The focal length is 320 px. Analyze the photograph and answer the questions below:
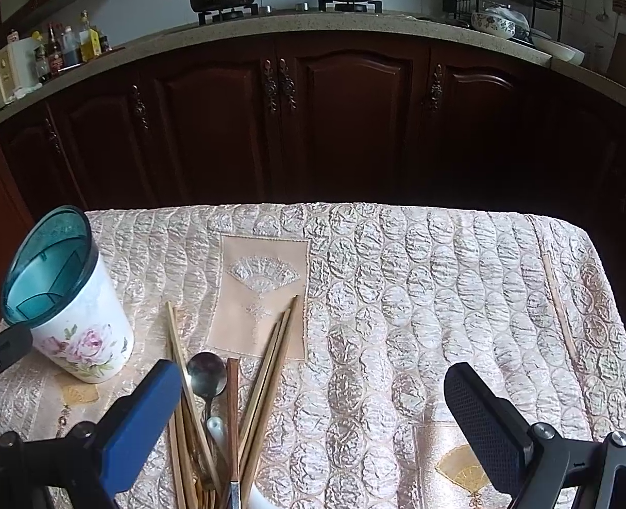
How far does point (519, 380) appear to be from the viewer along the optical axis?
237mm

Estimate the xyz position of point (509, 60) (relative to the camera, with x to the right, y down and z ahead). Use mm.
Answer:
(552, -557, 643)

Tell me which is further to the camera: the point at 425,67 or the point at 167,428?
the point at 425,67

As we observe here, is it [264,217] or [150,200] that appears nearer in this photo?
[264,217]

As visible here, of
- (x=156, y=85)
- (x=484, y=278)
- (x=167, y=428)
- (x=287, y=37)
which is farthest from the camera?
(x=156, y=85)

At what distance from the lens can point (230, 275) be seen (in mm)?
338

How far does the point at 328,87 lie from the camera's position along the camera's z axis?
75.6 cm

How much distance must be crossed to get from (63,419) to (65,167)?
41.17 inches

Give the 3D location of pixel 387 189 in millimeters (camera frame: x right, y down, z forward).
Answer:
(233, -203, 961)

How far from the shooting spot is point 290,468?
201 millimetres

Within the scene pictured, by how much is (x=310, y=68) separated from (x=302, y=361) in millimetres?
729

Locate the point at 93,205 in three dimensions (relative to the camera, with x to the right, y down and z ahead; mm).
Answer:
(-841, -198, 996)

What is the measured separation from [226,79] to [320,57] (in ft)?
0.83

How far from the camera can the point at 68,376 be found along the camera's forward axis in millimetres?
248

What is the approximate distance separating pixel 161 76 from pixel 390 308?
84.6 centimetres

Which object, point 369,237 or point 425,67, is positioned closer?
point 369,237

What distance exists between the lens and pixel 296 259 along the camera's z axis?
0.34 meters

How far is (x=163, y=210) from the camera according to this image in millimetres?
368

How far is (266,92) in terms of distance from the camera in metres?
0.77

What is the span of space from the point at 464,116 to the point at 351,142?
349 millimetres

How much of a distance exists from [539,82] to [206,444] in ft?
3.67

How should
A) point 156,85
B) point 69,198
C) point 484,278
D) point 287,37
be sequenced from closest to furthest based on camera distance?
point 484,278, point 287,37, point 156,85, point 69,198

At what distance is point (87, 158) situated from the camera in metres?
0.86
